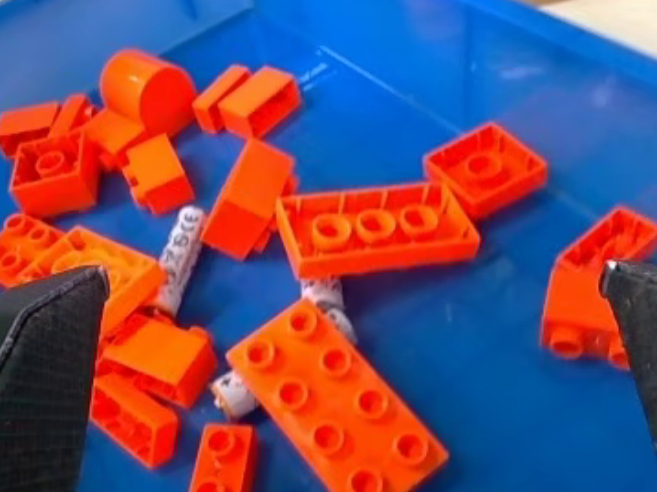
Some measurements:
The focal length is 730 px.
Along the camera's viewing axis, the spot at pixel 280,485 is 19.6cm out.
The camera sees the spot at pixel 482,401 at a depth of 20.2cm.
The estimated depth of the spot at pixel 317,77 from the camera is 32.2cm.
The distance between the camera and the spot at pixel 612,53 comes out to 21.2cm.
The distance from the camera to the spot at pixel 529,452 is 19.0cm.
